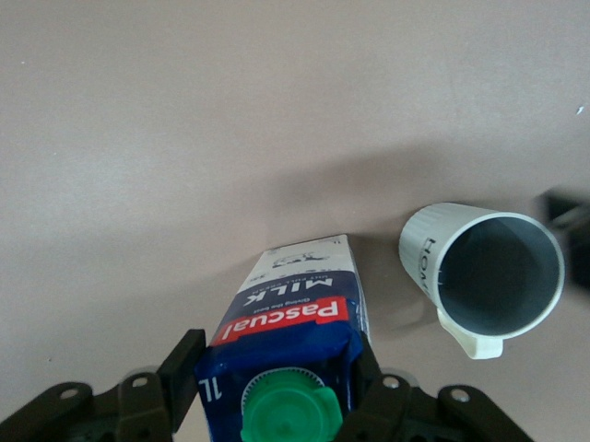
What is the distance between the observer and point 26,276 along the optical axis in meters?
0.329

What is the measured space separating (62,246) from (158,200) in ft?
0.332

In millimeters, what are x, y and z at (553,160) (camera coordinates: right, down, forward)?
(217, -55, 301)

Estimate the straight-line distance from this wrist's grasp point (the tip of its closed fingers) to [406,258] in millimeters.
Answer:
165

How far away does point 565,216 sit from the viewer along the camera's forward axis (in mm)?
307

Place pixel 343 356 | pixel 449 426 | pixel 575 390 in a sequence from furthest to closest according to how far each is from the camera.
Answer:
pixel 575 390
pixel 343 356
pixel 449 426

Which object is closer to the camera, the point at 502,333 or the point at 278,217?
the point at 502,333

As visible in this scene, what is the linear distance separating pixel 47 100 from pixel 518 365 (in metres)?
0.484

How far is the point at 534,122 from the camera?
0.296 metres

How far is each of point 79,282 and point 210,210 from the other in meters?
0.142

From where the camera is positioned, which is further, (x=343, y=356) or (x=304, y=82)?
(x=304, y=82)

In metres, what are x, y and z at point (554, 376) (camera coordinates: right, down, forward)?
(0.240, 0.142, 0.331)

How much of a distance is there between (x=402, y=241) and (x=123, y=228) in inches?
9.65

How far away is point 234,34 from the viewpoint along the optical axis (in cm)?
29.1

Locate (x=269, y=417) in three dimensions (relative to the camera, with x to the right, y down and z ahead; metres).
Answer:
(-0.009, 0.064, 0.117)

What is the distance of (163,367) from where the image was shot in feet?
0.403

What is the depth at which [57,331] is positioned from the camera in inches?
13.26

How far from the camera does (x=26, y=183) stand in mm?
315

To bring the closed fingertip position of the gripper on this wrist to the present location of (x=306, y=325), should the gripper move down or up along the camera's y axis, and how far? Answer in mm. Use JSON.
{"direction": "up", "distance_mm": 24}

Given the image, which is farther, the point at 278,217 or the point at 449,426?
the point at 278,217

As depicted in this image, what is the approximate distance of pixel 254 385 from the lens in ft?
0.405

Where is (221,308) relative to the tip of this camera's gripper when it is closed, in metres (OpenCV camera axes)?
(-0.060, 0.015, 0.164)

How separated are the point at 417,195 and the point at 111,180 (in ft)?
0.879

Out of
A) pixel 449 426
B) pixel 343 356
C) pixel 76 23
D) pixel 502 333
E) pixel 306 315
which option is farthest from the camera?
pixel 76 23

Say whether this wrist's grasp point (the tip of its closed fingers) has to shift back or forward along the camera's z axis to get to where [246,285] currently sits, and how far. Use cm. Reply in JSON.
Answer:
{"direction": "forward", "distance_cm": 4.6}

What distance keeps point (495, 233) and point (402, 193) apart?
3.10 inches

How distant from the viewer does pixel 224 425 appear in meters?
0.126
